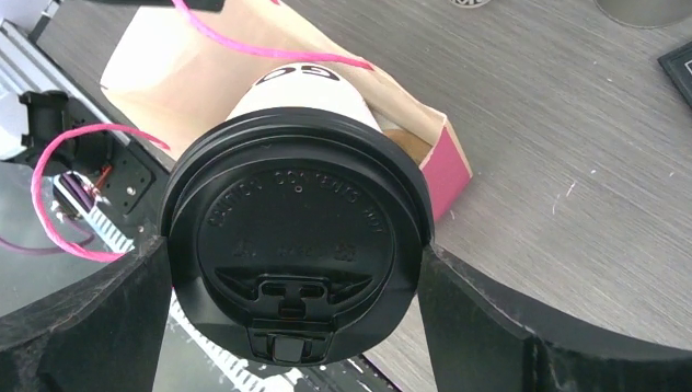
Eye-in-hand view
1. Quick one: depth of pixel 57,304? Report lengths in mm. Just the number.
85
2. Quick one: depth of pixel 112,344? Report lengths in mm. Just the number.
92
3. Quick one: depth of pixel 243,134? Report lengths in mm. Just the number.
127
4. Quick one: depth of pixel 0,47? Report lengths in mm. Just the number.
711
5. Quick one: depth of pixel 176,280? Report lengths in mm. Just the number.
140
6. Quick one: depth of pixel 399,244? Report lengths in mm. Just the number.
140
